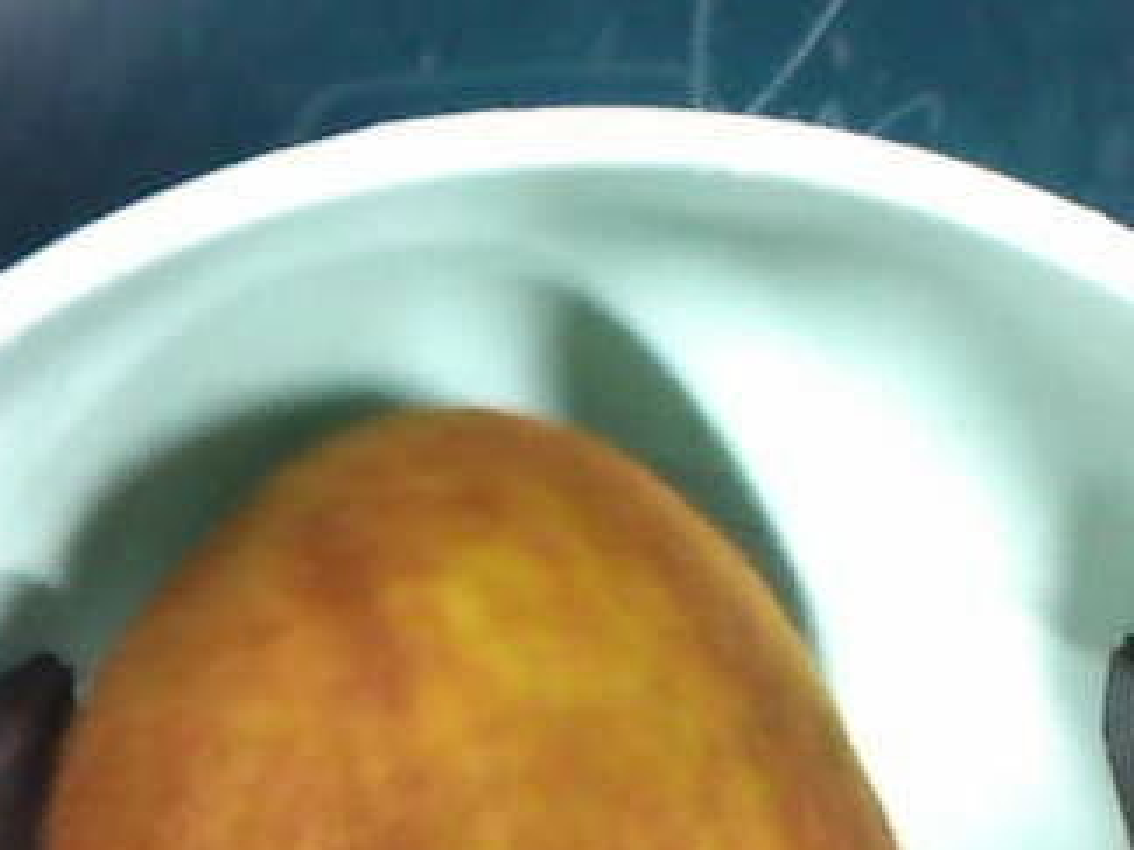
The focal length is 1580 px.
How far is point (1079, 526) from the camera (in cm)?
13.9
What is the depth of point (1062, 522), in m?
0.138
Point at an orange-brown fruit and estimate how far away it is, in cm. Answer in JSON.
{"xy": [488, 799], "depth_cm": 10.3}
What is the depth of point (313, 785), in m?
0.106
